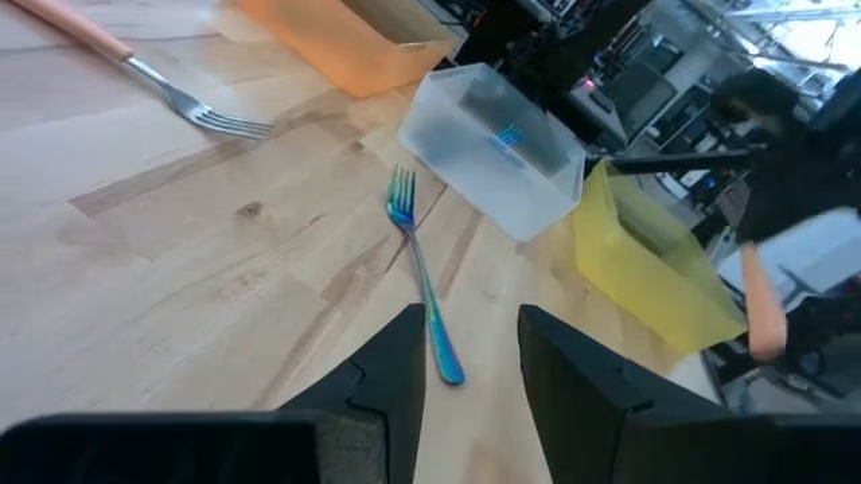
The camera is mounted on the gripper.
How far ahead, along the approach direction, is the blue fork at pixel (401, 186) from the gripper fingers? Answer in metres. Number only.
0.268
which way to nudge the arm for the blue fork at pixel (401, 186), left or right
left
